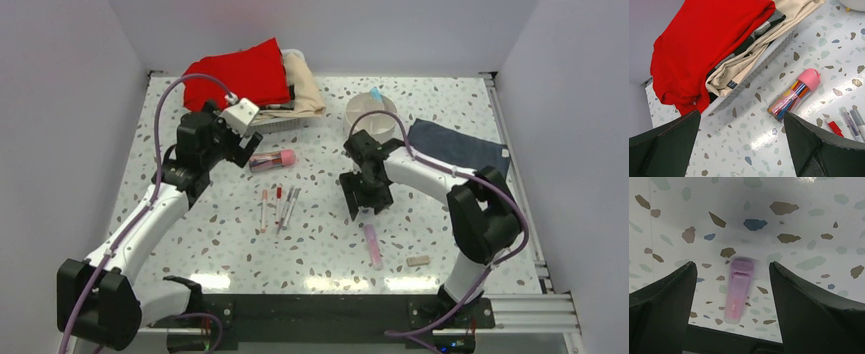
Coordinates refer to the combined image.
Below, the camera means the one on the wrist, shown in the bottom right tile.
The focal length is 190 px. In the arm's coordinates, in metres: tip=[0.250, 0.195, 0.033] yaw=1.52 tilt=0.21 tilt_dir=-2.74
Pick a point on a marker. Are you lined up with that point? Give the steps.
Marker: at (738, 292)
Spot straight below the gripper: (735, 243)
Error right in the picture ≈ 0.005 m
Error up in the picture ≈ -0.052 m
Picture right, in the arm's axes = (cos(yaw), sin(yaw)) = (cos(1.52), sin(1.52)) = (0.051, 0.999)
Picture up, in the arm's axes = (-sin(yaw), cos(yaw)) = (-0.999, 0.051)
Move = error right × picture right + error up × picture up = 0.005 × (0.051, 0.999) + (-0.052) × (-0.999, 0.051) = (0.052, 0.002) m
Target = tip + move = (0.250, 0.195) + (0.052, 0.002) = (0.302, 0.197) m
Distance to move = √(0.052² + 0.002²) = 0.052 m
Lined up (within 0.02 m)? 0.052 ≥ 0.02, so no
